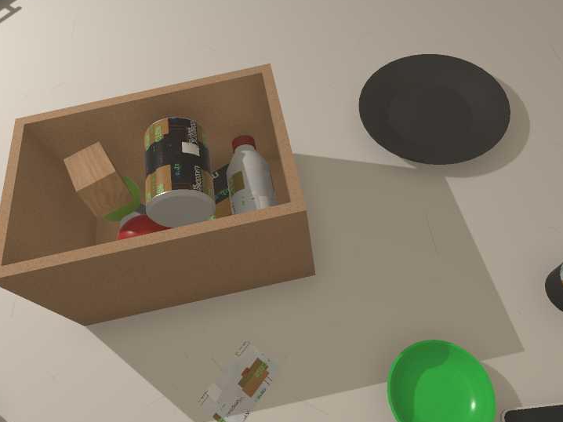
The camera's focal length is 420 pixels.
the card near 239,387 distance from lens = 48 centimetres
pixel 114,212 distance from lens = 52 centimetres
pixel 294,285 distance from lens = 53 centimetres
